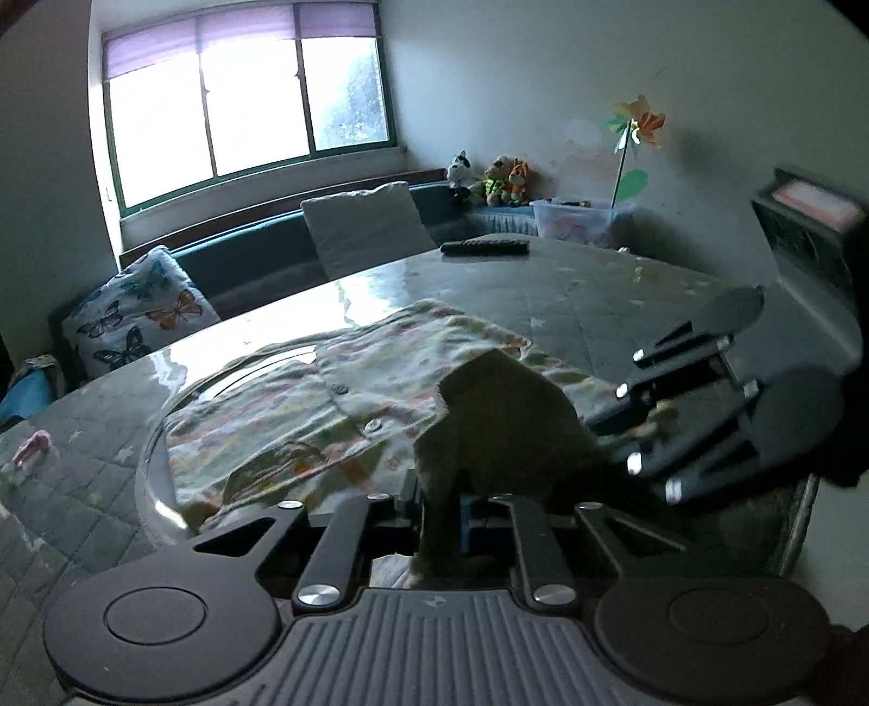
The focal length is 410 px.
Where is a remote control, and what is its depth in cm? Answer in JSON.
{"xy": [484, 247], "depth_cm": 70.3}
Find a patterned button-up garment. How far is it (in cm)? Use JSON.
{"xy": [337, 413], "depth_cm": 31.6}
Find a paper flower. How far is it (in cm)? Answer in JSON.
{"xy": [633, 122], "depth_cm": 122.0}
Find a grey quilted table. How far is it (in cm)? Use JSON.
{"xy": [597, 293], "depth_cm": 48.4}
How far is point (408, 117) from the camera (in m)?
2.478
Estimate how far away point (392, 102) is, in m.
2.532
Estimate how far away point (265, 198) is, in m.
2.238
